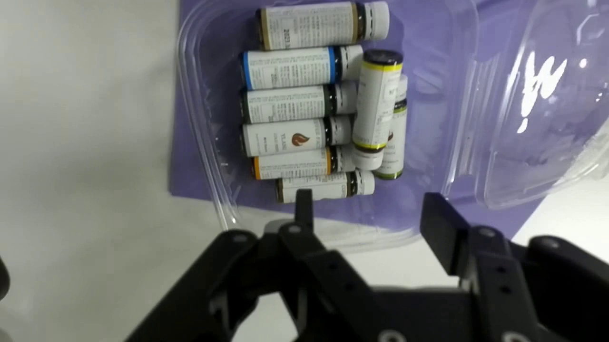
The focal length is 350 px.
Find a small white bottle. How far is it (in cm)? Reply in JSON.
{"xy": [271, 138], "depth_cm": 23.9}
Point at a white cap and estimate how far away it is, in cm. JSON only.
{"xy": [352, 52], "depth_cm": 21.7}
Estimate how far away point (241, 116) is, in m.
0.236
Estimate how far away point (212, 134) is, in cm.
26.2
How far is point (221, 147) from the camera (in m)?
0.269
